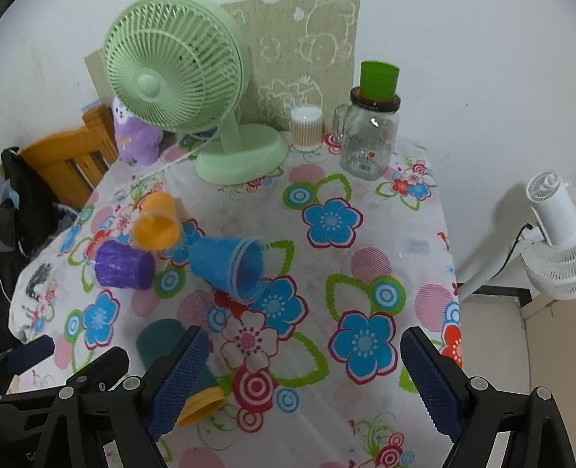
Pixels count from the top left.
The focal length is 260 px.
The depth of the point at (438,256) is 322 mm.
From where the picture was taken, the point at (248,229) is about 374 mm away.
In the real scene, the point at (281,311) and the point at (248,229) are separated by 134 mm, point to point.
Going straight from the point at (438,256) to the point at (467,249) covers 556 mm.
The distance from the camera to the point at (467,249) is 719 mm.
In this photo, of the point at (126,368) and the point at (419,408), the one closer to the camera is the point at (126,368).
